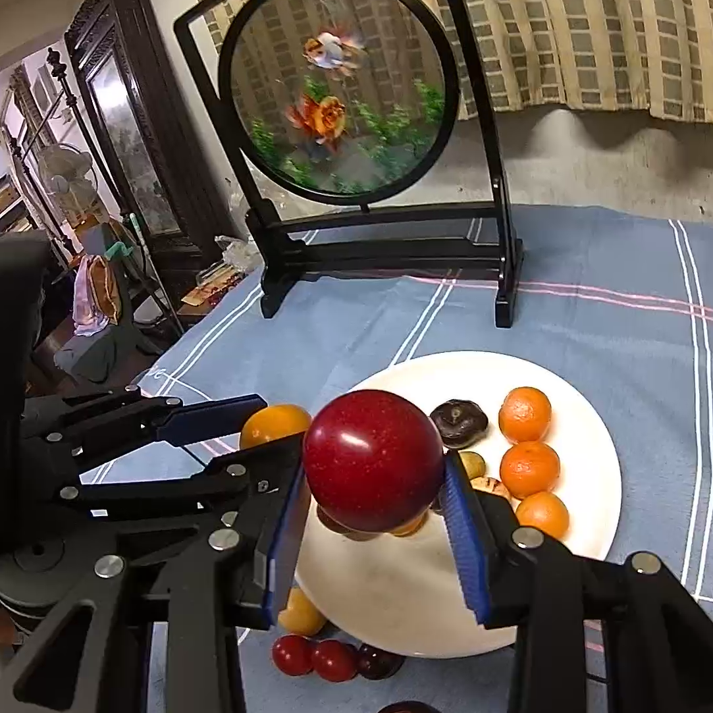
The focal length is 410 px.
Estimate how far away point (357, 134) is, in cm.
40.5
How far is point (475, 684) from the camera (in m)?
0.191
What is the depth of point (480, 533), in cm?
7.9
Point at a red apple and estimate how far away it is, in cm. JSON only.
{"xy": [374, 460], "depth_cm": 9.8}
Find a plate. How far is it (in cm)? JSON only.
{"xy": [594, 450], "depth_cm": 26.2}
